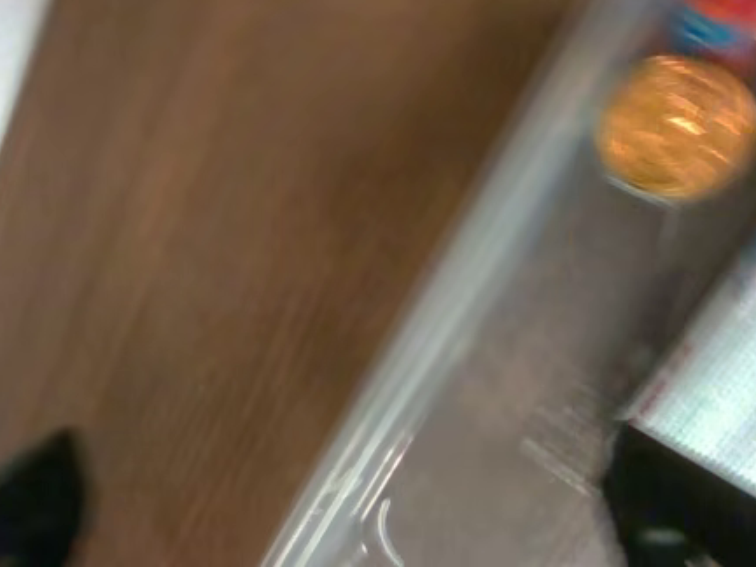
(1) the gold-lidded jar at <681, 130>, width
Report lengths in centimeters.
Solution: Around 4.4 centimeters across.
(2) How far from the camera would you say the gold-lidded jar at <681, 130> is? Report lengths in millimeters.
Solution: That's 168 millimeters.
